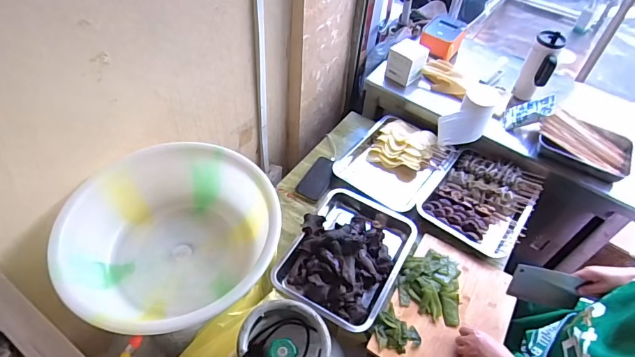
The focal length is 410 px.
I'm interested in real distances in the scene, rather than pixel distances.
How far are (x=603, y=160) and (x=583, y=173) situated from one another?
0.302 feet

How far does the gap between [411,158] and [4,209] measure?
0.970 m

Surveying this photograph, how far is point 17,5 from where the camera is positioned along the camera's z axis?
23.64 inches

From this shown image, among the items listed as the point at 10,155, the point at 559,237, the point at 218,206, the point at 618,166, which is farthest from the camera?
the point at 559,237

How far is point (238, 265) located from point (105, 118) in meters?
0.406

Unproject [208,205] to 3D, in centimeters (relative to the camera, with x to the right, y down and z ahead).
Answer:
(-26.7, 6.6, 101.4)

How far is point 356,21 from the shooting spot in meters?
1.366

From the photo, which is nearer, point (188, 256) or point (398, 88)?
point (188, 256)

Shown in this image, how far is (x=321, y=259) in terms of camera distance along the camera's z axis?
1.014m

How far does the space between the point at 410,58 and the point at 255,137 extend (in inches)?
22.64

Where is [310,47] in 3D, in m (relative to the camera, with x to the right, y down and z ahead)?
(-0.022, -0.397, 1.245)

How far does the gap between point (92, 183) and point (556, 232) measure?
4.528 ft

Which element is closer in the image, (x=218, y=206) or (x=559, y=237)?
(x=218, y=206)

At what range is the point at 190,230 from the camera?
92.7 centimetres

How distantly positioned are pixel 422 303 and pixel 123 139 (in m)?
0.778

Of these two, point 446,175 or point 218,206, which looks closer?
point 218,206

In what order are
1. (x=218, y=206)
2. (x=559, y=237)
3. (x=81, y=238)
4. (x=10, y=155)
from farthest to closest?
(x=559, y=237) → (x=218, y=206) → (x=81, y=238) → (x=10, y=155)

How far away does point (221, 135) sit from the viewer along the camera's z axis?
3.923ft

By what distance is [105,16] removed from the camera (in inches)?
28.18

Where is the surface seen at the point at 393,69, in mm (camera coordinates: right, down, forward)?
(254, -366, 1383)

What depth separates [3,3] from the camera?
584 millimetres

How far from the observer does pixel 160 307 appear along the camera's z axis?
79.6 cm

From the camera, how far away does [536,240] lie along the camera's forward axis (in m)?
1.441
